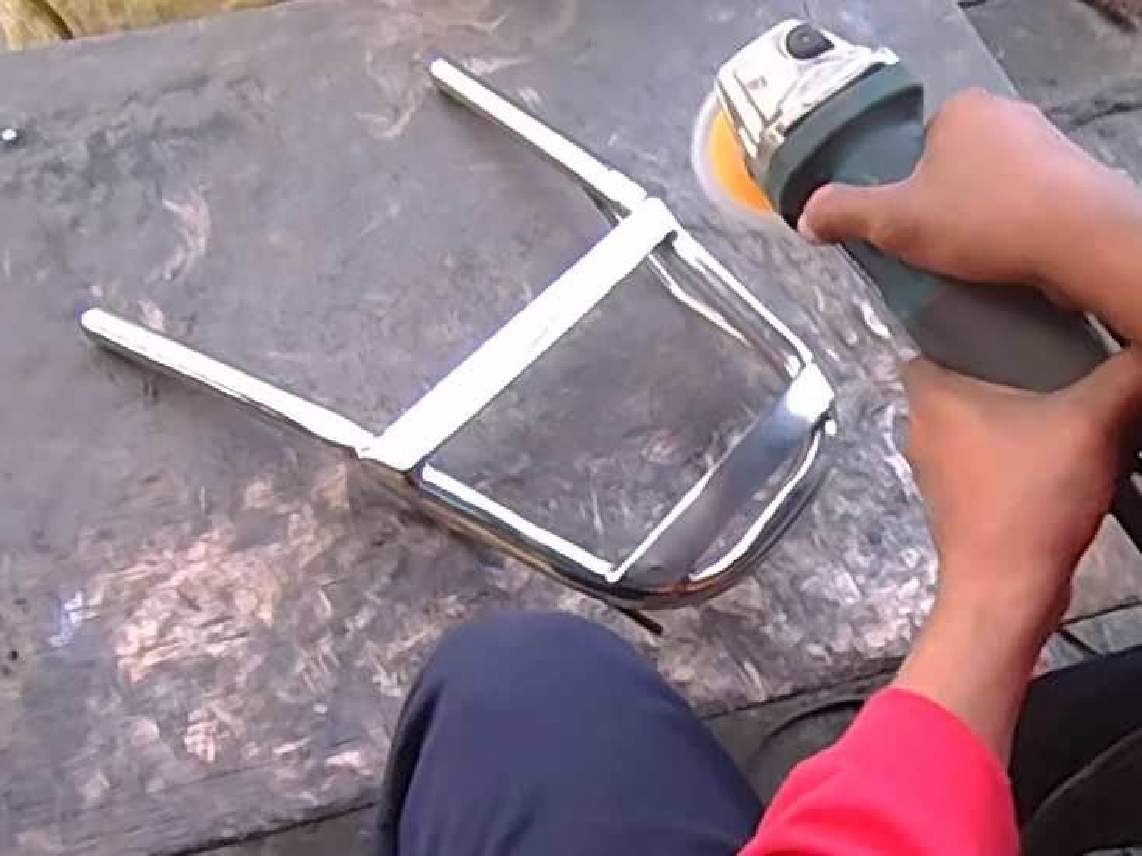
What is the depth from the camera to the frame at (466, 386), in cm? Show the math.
Edge pixels: (85, 309), (663, 610)
True size parallel to the image plane ≈ 37.0 cm
Size in the image = √((663 − 85)² + (610 − 309)²) = 652 px
Focal length ≈ 1010 px
Depth = focal length × true size / size in the image = 1010 × 37.0 / 652 = 57.3 cm
